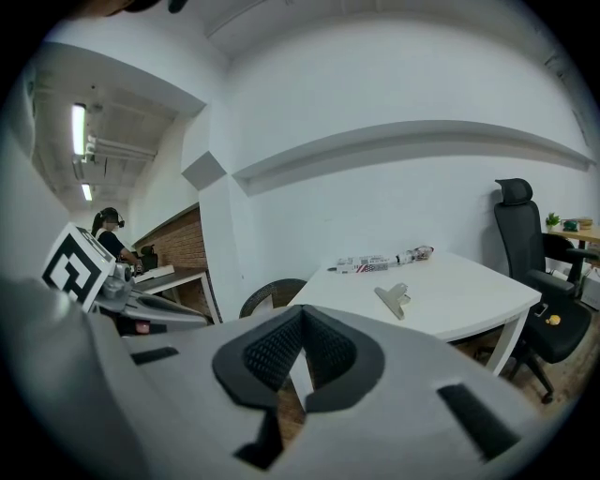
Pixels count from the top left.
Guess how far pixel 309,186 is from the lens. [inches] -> About 34.8 in
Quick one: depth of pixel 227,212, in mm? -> About 913 mm
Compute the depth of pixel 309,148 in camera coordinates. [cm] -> About 76.4 cm
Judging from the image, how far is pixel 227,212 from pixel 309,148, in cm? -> About 68.6 cm
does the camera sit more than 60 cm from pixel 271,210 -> Yes
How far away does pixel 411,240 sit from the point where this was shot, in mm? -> About 699 mm
